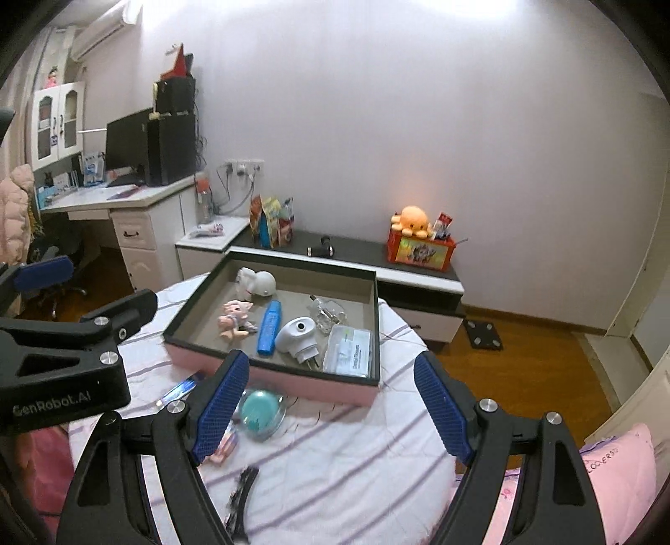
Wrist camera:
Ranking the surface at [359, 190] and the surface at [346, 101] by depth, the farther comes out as the surface at [359, 190].
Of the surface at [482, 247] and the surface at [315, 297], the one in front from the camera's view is the surface at [315, 297].
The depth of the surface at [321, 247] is 1.23 m.
